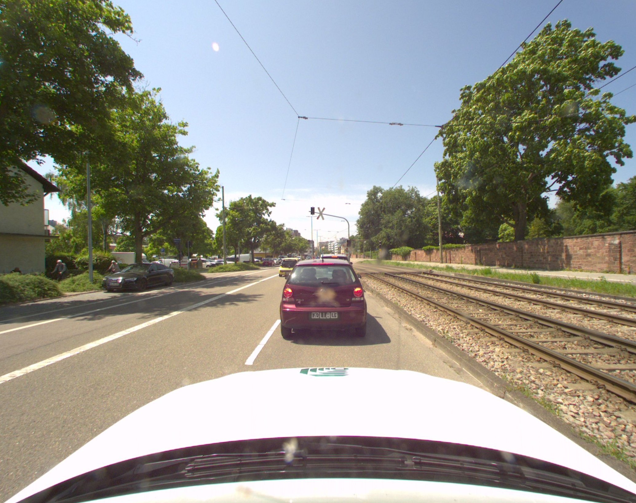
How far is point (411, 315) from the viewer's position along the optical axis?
698 centimetres

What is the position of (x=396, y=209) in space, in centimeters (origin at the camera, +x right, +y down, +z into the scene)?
(1826, -963, 6927)

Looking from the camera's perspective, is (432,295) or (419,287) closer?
(432,295)

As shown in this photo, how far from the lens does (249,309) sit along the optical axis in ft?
28.5

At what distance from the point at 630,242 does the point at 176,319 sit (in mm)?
19769

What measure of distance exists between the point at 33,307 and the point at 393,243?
204ft

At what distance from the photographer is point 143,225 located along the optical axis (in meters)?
21.3

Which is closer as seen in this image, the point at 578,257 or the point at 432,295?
the point at 432,295

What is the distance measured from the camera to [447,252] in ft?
118

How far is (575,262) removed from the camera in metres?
17.3

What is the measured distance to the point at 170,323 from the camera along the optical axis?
6.93 meters

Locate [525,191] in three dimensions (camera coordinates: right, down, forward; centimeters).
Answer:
(1572, -451, 2248)

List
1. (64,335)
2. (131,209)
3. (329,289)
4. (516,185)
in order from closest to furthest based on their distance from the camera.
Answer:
(329,289) → (64,335) → (131,209) → (516,185)

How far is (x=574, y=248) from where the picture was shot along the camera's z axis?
17341 mm

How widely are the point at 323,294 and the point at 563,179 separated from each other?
2437 centimetres

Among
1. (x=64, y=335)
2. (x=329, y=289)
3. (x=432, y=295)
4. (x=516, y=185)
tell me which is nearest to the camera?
(x=329, y=289)

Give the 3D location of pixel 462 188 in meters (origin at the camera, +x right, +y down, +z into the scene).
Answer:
(12.27, -5.24, 25.28)

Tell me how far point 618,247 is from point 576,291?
7587 mm

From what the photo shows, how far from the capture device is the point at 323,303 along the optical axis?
528 cm

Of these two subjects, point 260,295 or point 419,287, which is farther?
point 419,287

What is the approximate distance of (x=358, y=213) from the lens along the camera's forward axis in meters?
76.8

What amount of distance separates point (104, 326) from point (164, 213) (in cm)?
1603

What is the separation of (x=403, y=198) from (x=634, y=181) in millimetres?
43630
